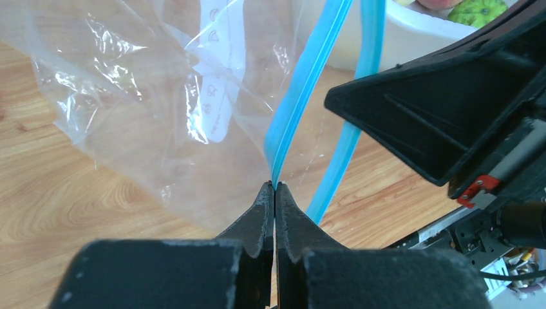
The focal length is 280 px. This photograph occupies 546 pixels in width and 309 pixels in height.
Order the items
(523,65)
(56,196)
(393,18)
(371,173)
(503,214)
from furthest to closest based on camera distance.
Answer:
1. (503,214)
2. (371,173)
3. (56,196)
4. (393,18)
5. (523,65)

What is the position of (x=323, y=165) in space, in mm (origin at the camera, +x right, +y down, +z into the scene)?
(56, 10, 341)

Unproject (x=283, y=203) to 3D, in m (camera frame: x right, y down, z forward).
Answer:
(0.002, 0.019, 0.114)

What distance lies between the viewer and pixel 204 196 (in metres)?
0.296

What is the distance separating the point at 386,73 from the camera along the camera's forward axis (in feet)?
0.460

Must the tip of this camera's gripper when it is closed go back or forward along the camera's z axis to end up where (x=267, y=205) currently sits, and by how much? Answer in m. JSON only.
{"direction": "back", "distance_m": 0.038}

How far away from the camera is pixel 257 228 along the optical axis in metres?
0.089

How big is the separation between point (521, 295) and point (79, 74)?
63.6 cm

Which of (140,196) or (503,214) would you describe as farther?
(503,214)

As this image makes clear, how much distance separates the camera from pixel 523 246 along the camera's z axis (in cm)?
42.0

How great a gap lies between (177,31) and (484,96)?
0.992 ft

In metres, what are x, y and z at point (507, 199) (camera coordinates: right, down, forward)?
(0.097, 0.018, 0.116)

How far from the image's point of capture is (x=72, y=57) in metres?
0.277

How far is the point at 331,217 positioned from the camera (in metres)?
0.334

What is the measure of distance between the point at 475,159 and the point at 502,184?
0.047 feet

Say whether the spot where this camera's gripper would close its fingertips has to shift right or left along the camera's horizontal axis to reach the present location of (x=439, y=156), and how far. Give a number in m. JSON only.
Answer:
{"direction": "right", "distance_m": 0.082}

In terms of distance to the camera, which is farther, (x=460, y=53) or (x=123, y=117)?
(x=123, y=117)

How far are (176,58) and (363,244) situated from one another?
310mm

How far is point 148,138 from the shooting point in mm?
288

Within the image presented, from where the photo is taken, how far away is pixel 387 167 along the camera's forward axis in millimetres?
367

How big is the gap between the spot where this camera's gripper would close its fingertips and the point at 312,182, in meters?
0.189

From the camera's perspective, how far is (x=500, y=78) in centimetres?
11.2

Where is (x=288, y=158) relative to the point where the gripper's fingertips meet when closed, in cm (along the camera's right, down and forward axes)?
(1.4, -1.7, 18.0)

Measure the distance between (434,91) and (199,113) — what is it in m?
0.238

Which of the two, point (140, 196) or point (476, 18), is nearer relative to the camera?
point (140, 196)

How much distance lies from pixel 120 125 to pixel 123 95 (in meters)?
0.032

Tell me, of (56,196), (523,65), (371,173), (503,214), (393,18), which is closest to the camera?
(523,65)
